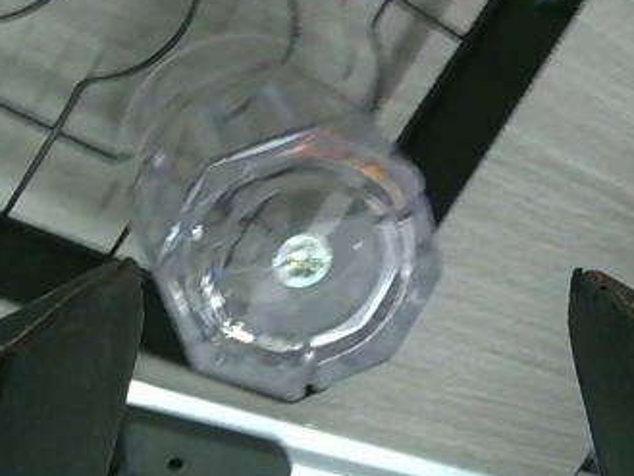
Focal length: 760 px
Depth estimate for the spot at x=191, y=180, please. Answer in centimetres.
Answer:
17.3
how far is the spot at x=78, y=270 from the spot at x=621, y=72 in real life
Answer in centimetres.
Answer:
22.1
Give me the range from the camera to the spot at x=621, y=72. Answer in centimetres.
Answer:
29.7
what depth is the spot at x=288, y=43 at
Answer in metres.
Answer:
0.260
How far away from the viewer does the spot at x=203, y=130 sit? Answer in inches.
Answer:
7.6
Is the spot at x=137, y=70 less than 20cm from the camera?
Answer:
Nope.
